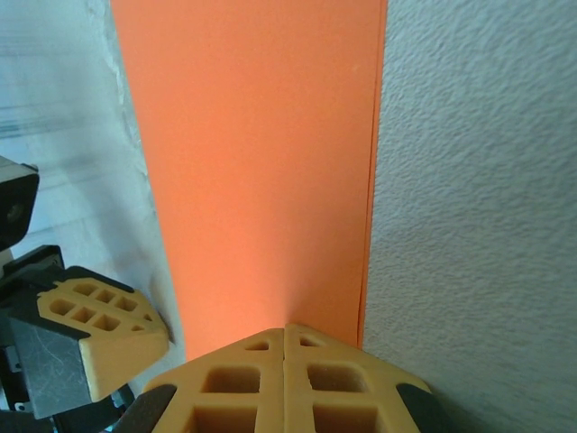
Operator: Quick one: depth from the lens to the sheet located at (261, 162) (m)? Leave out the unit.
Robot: 0.075
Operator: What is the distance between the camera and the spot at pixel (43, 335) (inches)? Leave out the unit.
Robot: 6.2
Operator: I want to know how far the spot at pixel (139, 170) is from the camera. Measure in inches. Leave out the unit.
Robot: 5.6
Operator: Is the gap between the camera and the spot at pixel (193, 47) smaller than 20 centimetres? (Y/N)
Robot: Y
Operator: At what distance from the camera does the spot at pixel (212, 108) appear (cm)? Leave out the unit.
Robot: 8.3
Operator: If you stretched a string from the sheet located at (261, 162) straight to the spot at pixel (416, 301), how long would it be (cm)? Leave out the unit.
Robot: 4.1
